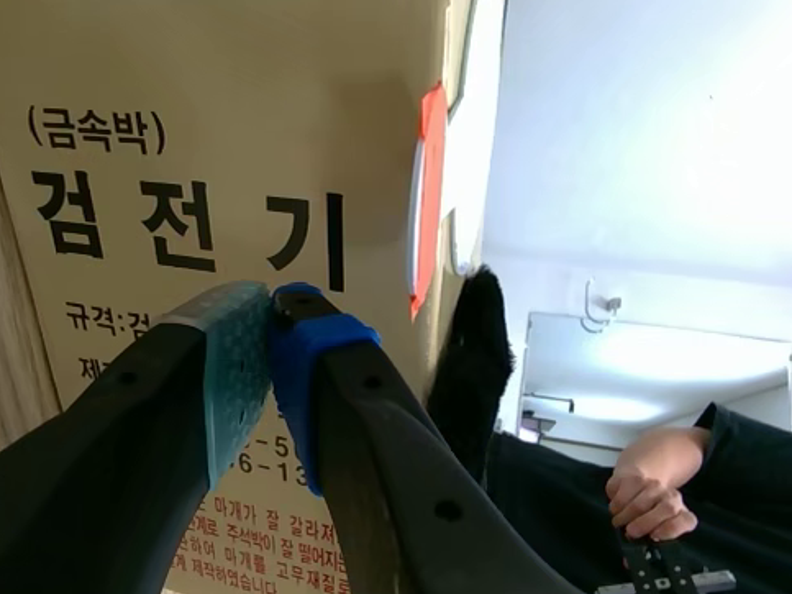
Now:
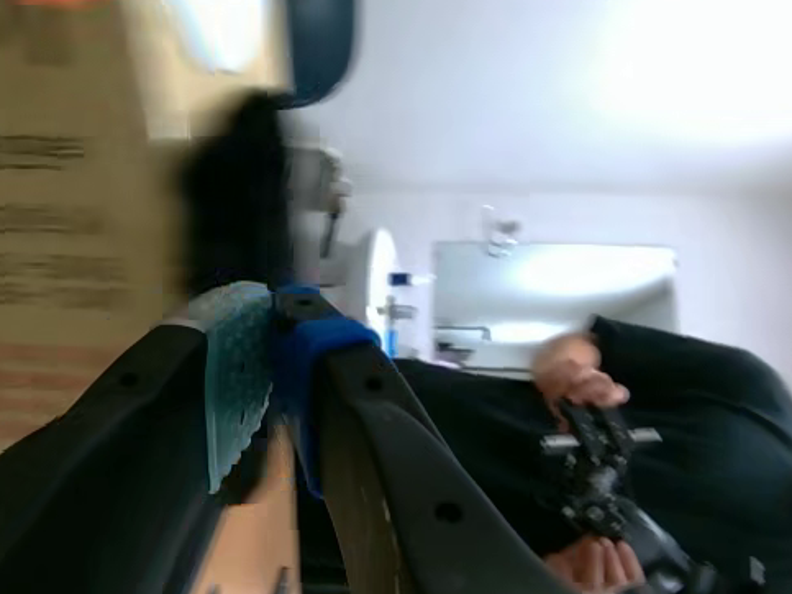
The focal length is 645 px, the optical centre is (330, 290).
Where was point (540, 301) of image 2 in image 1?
[636, 382]
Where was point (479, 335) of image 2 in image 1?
[564, 407]
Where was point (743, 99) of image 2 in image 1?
out of view
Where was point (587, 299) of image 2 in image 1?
[689, 385]
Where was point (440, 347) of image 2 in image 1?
[523, 414]
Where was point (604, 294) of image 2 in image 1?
[708, 382]
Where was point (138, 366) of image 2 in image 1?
on the gripper
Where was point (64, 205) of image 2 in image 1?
hidden
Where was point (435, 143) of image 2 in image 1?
[541, 212]
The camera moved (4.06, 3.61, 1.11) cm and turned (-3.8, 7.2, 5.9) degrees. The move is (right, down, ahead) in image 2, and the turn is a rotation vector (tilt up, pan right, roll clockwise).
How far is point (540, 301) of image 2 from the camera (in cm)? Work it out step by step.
In image 1: (636, 382)
Lens distortion: small
With the camera's turn undone = (636, 382) rotated by (3.8, -7.2, -5.9) degrees = (546, 309)
Disparity in y = 309 - 301 = 8 px, too small to triangulate
Depth ~ 279.6 cm
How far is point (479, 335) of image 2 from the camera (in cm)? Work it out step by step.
In image 1: (564, 407)
Lens distortion: small
With the camera's turn undone = (564, 407) rotated by (3.8, -7.2, -5.9) degrees = (482, 340)
Disparity in y = 340 - 335 = 5 px, too small to triangulate
Depth ~ 296.8 cm
